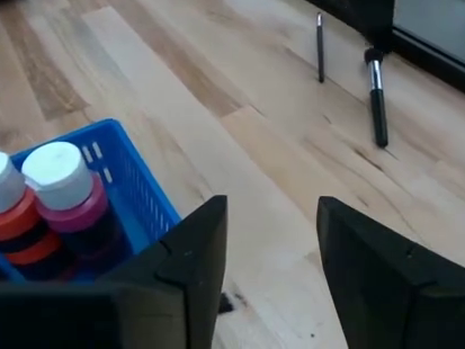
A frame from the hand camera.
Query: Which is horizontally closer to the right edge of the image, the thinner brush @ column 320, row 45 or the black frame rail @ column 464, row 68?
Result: the black frame rail
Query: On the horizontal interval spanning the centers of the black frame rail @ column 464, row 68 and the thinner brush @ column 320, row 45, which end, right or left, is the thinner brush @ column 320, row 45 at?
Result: left
